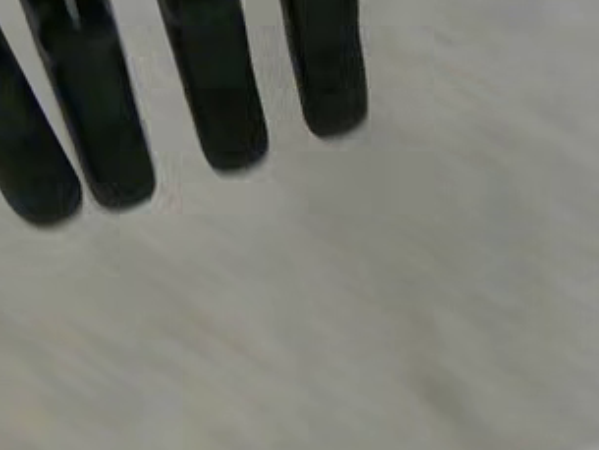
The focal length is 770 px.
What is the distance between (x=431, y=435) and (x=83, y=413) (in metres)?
0.262

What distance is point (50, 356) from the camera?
52.2 centimetres

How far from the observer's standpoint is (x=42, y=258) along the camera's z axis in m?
0.531

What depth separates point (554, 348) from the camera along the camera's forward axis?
0.627 metres

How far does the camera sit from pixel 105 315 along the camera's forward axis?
0.536 metres

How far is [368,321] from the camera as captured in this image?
0.587 meters

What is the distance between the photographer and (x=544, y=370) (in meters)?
0.622

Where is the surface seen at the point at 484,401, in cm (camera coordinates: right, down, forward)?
(14.8, 14.2, 60.3)

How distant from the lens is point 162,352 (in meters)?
0.542

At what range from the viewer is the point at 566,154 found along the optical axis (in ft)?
2.158

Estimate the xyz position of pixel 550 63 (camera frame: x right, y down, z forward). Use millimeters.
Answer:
(212, -135, 666)

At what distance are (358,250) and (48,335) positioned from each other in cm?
23.5

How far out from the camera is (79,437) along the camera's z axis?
51.8cm

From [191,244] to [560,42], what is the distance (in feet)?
1.187

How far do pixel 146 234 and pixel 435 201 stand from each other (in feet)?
0.746

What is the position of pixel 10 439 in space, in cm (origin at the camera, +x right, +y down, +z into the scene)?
(-19.4, 14.4, 50.6)

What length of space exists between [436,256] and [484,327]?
0.069 meters

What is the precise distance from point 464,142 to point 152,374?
30.8 centimetres
